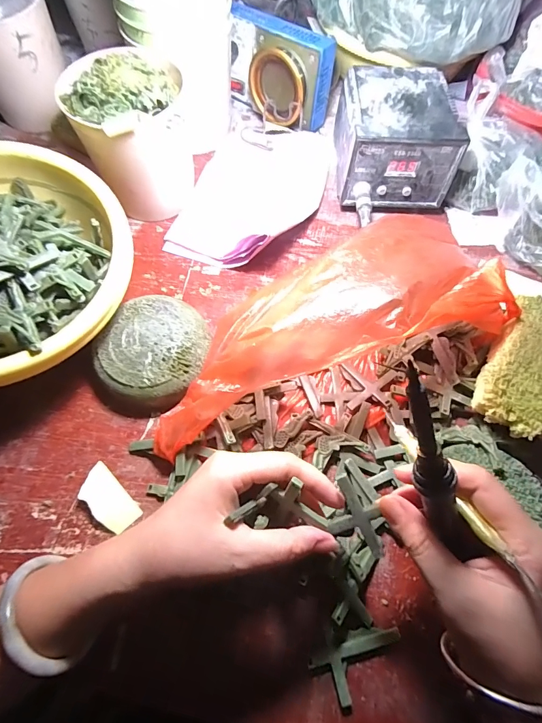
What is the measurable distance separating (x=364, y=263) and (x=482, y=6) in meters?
0.343

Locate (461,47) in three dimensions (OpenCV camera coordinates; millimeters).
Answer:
(207, -342, 409)

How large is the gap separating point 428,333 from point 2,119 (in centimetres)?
58.0

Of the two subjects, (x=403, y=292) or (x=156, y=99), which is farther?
(x=156, y=99)

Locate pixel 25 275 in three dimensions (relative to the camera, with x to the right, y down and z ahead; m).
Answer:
(-0.180, -0.063, 0.277)

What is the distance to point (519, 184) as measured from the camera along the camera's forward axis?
37.1 cm

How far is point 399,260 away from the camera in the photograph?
29.4 cm

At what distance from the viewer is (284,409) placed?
1.140 feet

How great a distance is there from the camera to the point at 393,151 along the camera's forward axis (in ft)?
1.246

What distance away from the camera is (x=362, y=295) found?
0.274 meters

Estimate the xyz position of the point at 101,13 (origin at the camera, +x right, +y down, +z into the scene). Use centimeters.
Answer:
(-20.3, -41.6, 44.9)

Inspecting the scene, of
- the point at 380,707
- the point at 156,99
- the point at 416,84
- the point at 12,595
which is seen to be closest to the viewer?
the point at 12,595

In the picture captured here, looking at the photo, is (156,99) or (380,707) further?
(156,99)

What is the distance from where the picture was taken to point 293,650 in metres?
0.276

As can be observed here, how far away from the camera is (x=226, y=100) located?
44.9cm

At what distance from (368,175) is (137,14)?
0.264 metres

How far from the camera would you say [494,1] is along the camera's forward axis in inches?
15.41

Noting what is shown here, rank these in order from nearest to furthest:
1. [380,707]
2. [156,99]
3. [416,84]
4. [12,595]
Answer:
1. [12,595]
2. [380,707]
3. [156,99]
4. [416,84]

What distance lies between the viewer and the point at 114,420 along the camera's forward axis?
0.343 metres

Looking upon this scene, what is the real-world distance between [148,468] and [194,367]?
0.314ft

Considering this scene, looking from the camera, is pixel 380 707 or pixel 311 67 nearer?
pixel 380 707

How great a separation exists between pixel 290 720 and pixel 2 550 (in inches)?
9.81

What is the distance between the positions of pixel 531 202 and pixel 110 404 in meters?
0.458
